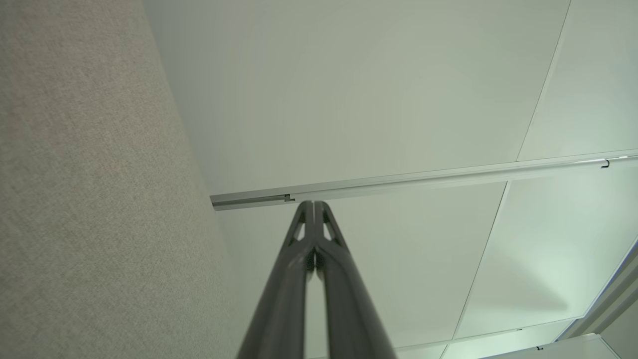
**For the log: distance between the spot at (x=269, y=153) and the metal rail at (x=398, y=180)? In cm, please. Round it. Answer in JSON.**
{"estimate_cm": 40}

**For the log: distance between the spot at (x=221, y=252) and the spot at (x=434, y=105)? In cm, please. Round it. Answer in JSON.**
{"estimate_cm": 63}

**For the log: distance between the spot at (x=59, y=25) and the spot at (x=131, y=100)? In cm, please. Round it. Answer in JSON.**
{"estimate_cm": 8}

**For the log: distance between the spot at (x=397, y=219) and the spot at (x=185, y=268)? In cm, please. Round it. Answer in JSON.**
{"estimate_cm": 69}

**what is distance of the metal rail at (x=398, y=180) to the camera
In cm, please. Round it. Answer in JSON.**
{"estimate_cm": 76}

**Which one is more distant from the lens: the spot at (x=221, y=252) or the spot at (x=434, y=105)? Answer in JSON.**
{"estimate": "spot at (x=434, y=105)"}

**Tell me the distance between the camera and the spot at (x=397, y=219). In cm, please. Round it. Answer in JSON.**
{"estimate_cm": 83}

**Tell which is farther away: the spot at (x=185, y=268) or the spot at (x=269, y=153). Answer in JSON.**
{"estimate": "spot at (x=269, y=153)"}

